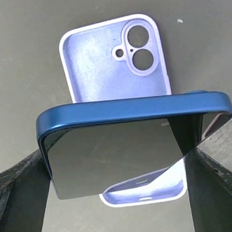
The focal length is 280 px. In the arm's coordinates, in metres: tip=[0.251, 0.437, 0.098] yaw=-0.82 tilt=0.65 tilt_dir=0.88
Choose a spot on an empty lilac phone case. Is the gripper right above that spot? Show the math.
Empty lilac phone case: pixel (106, 60)
Spot straight below the gripper: (120, 152)
Offset right in the picture: about -0.020 m
Offset up in the picture: about 0.046 m
Picture right, in the arm's axes = (cos(yaw), sin(yaw)) = (cos(-0.82), sin(-0.82)) = (0.682, -0.731)
Picture up, in the arm's axes = (-sin(yaw), cos(yaw)) = (0.731, 0.682)
Move = offset right * picture right + offset up * picture up = -0.020 * (0.682, -0.731) + 0.046 * (0.731, 0.682) = (0.020, 0.046) m
Target = tip + move = (0.251, 0.437) + (0.020, 0.046) = (0.271, 0.483) m
Distance to move = sqrt(0.020^2 + 0.046^2) = 0.050 m
Lined up (within 0.02 m)? 0.050 >= 0.02, so no
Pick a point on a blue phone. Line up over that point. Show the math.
Blue phone: pixel (113, 144)
Spot straight below the gripper: (120, 152)
Offset right in the picture: about 0.002 m
Offset up in the picture: about 0.018 m
Picture right, in the arm's axes = (cos(yaw), sin(yaw)) = (cos(-0.82), sin(-0.82)) = (0.682, -0.731)
Picture up, in the arm's axes = (-sin(yaw), cos(yaw)) = (0.731, 0.682)
Move = offset right * picture right + offset up * picture up = 0.002 * (0.682, -0.731) + 0.018 * (0.731, 0.682) = (0.015, 0.011) m
Target = tip + move = (0.251, 0.437) + (0.015, 0.011) = (0.266, 0.448) m
Distance to move = sqrt(0.015^2 + 0.011^2) = 0.019 m
Lined up already (within 0.02 m)? 0.019 < 0.02, so yes
